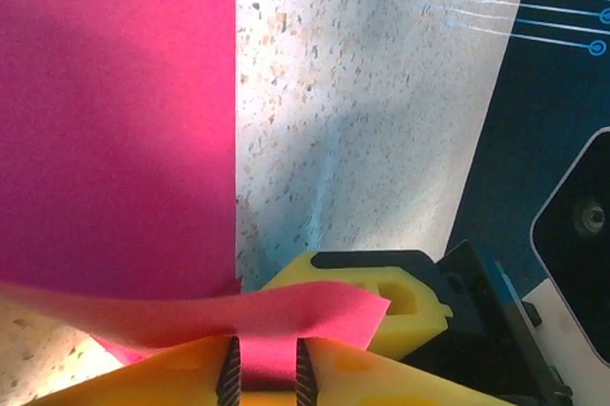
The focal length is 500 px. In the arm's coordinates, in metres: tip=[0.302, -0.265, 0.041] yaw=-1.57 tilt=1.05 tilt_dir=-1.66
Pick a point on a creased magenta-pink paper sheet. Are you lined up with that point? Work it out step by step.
Creased magenta-pink paper sheet: at (43, 17)
Spot straight below the gripper: (139, 298)
Gap right in the picture ~ -0.008 m
Gap up in the picture ~ 0.061 m
Picture right, in the arm's axes = (cos(yaw), sin(yaw)) = (cos(-1.57), sin(-1.57)) = (0.001, -1.000)
Picture up, in the arm's axes = (-sin(yaw), cos(yaw)) = (1.000, 0.001)
Move = gap right * picture right + gap up * picture up = -0.008 * (0.001, -1.000) + 0.061 * (1.000, 0.001) = (0.061, 0.008) m
Goal = tip + move = (0.302, -0.265) + (0.061, 0.008) = (0.363, -0.257) m
Distance to move = sqrt(0.061**2 + 0.008**2) = 0.062 m
Lined up (within 0.02 m)? 0.062 >= 0.02, so no
